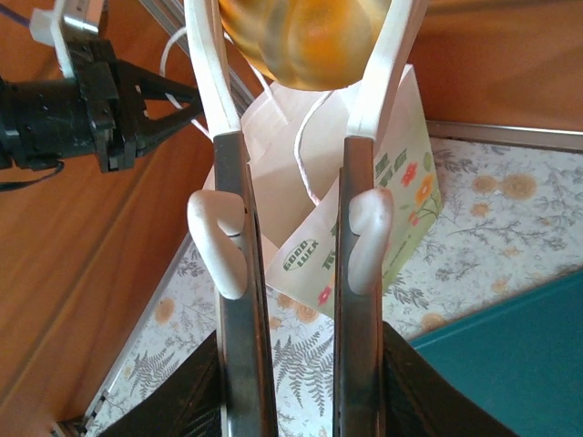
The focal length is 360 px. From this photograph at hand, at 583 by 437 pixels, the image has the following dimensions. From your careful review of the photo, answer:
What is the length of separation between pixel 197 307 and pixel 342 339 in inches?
22.83

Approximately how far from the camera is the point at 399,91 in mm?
288

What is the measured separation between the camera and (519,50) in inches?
16.17

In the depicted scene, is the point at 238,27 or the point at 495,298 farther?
the point at 495,298

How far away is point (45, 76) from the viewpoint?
50.4 centimetres

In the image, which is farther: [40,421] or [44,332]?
[40,421]

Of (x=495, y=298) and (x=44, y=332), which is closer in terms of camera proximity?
(x=495, y=298)

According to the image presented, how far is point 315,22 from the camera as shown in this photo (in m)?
0.11

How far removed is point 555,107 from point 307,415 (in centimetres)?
51.2

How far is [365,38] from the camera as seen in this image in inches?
4.56

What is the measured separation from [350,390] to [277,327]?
47.2 centimetres

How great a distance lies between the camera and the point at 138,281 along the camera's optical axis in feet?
2.31

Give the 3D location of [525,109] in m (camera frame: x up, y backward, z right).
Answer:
(0.153, -0.477, 0.316)

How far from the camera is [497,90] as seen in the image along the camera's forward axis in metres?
0.47

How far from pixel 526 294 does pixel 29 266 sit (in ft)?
2.26

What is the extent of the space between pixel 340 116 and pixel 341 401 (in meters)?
0.38

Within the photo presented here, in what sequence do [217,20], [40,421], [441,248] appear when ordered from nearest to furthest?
[217,20] < [441,248] < [40,421]

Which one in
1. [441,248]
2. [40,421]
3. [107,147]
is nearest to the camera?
[107,147]

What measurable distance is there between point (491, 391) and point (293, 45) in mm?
413

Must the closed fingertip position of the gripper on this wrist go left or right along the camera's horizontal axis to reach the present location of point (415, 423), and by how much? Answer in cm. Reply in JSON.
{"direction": "right", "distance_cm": 2.0}

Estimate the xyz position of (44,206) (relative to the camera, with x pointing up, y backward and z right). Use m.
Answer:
(0.024, -0.538, -0.381)

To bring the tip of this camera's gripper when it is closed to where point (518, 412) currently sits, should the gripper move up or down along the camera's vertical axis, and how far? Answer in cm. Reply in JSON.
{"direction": "down", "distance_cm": 16.3}

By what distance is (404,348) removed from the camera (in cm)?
7.9

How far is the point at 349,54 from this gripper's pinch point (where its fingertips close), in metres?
0.09

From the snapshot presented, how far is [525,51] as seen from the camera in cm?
40.9

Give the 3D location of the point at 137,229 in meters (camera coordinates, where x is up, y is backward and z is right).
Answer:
(-0.015, -0.673, -0.297)

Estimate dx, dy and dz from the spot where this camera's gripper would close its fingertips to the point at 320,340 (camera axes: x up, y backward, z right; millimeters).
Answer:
(-132, -398, 36)
